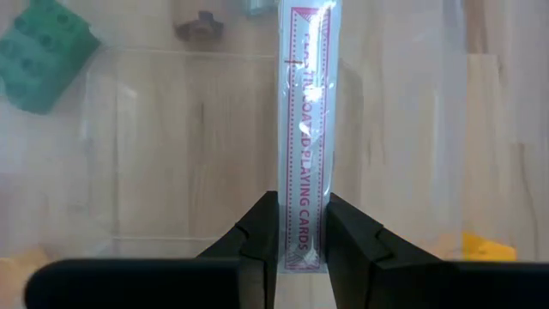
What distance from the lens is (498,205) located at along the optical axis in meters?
0.188

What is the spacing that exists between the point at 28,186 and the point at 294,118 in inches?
7.18

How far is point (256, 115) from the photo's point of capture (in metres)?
0.179

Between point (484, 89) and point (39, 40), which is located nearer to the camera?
point (39, 40)

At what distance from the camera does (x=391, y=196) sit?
0.184 meters

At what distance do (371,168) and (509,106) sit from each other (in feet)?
0.347

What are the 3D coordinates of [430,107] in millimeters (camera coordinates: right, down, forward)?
(104, -32, 186)

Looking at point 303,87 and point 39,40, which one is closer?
point 303,87

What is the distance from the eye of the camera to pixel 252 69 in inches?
7.08

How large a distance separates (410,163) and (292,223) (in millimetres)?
129

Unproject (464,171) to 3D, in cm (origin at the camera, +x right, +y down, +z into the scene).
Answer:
(12.8, 1.1, 18.7)

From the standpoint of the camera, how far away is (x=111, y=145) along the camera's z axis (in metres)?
0.174

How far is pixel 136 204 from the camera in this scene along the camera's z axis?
0.174 metres

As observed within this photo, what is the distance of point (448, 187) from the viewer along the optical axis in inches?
7.34

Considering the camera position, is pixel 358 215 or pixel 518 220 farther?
pixel 518 220

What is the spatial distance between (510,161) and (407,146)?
0.243 feet

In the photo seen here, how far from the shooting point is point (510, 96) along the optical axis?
0.190 metres

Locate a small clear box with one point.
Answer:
(214, 147)
